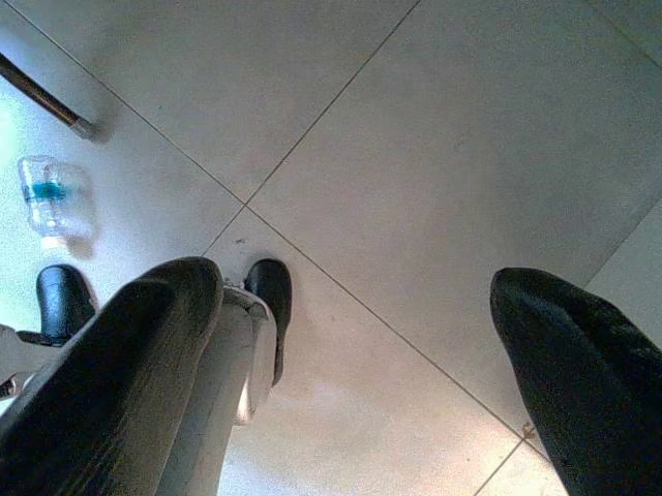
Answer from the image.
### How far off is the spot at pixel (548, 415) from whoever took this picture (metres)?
About 0.077 metres

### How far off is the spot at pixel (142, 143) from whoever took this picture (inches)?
About 24.1 inches

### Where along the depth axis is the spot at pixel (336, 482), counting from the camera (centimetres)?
About 64.1 centimetres

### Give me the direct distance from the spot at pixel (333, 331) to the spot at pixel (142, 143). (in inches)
About 15.6 inches

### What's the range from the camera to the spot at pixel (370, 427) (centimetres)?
About 63.8 centimetres

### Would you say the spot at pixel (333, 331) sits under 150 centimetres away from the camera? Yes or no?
Yes

